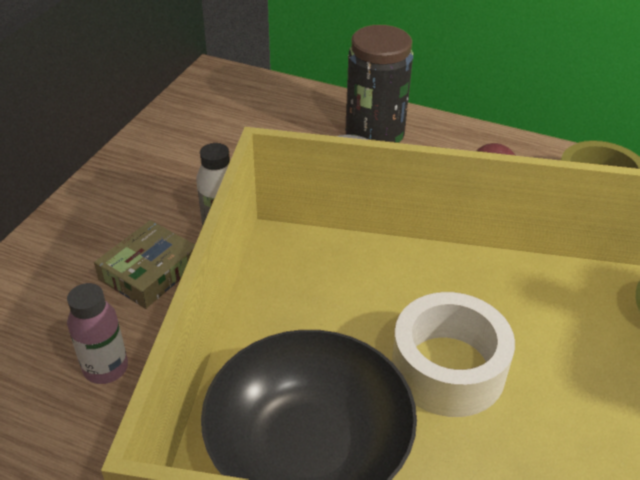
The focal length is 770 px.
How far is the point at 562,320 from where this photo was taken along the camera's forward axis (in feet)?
2.495

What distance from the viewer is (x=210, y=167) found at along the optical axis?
0.778m

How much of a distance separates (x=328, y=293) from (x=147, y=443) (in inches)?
10.81

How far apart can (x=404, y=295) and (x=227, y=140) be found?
338mm

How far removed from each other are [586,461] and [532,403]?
0.067 meters

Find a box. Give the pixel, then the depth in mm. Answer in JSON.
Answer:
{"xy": [145, 263], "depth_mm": 777}

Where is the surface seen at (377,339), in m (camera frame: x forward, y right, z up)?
(0.740, 0.055, -0.096)

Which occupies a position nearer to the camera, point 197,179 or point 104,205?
point 197,179

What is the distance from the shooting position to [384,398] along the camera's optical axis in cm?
66.4

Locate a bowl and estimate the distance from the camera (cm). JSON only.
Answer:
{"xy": [309, 410], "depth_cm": 67.5}

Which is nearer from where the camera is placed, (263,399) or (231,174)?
(263,399)

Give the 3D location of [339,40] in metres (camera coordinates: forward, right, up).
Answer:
(1.334, 0.034, 0.346)

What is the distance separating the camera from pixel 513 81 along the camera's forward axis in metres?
1.253

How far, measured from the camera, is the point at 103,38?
90.5 cm

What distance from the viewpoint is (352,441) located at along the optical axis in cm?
65.3

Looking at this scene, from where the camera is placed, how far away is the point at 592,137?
1.260 metres

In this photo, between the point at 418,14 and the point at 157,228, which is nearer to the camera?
the point at 157,228

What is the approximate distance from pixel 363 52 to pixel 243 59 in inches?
76.43

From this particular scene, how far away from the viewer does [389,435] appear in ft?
2.105
